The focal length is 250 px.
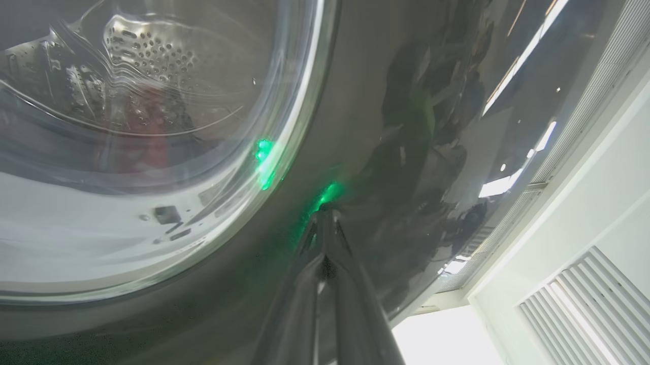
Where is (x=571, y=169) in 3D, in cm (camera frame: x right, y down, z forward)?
(177.4, -19.0, 171.7)

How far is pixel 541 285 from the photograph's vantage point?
1881mm

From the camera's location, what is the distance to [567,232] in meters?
1.755

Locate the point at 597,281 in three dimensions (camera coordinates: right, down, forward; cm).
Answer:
(189.3, 60.3, 161.5)

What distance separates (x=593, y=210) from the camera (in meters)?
1.630

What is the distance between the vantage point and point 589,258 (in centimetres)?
166.1

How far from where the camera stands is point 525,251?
2.012 m

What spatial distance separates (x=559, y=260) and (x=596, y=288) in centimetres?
26.9

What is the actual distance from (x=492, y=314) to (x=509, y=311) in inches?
6.93

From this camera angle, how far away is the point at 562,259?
1.782 m

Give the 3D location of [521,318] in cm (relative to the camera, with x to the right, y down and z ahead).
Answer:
(164.6, 103.7, 201.0)

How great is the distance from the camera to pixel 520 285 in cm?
203.0

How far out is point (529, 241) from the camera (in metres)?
1.988

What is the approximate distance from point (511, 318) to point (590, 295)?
62.6 centimetres

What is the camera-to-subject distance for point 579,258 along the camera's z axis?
67.43 inches
